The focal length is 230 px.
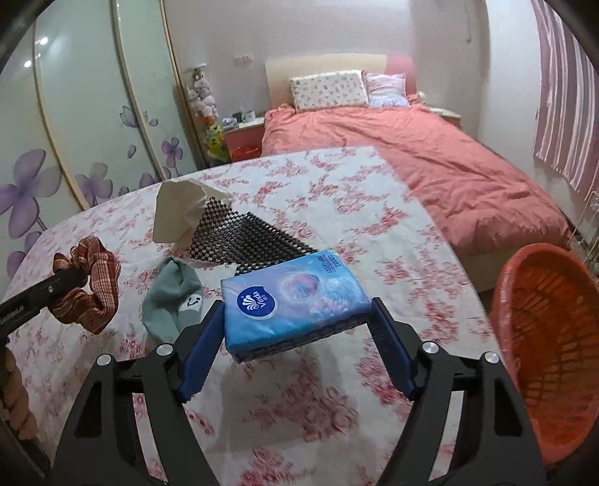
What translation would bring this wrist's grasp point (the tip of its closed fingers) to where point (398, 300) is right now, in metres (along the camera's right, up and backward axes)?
(0.076, -0.008, -0.036)

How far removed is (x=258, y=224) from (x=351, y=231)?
0.320 feet

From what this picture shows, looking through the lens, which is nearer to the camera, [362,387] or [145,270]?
[362,387]

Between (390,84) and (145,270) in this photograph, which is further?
(390,84)

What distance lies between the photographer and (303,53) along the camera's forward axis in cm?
160.6

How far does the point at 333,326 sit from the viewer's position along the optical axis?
3.94 inches

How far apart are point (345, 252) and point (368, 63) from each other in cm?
227.1

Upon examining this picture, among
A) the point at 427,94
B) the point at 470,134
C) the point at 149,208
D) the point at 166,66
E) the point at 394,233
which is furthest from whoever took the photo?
the point at 470,134

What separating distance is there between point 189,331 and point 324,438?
10.2cm

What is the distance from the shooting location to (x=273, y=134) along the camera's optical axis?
1.395 metres

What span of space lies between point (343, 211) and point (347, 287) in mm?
158

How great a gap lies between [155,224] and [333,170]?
0.253 meters

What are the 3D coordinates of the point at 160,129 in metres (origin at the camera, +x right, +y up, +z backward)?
(-1.122, 0.915, -1.441)

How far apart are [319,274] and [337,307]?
2.3cm

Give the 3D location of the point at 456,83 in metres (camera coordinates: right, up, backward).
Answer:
(1.783, 1.816, -1.676)

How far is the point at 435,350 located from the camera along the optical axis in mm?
67

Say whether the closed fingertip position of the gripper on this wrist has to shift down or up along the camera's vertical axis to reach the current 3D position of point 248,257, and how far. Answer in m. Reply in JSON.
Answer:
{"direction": "up", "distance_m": 0.022}

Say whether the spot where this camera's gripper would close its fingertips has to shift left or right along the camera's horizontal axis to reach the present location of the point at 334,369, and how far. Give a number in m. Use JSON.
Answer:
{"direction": "right", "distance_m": 0.022}

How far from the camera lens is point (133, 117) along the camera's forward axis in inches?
44.11

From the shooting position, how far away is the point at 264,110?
1.979m

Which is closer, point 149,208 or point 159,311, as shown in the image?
point 159,311

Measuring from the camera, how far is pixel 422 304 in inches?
6.21

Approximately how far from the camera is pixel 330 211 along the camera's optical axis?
0.259 metres

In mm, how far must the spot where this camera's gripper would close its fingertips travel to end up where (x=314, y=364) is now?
47

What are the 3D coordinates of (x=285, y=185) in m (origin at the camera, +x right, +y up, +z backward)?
(-0.021, 0.080, -0.316)

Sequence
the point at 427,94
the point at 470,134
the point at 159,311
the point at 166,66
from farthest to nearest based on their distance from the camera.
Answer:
the point at 470,134 > the point at 427,94 > the point at 166,66 > the point at 159,311

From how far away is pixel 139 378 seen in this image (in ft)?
0.183
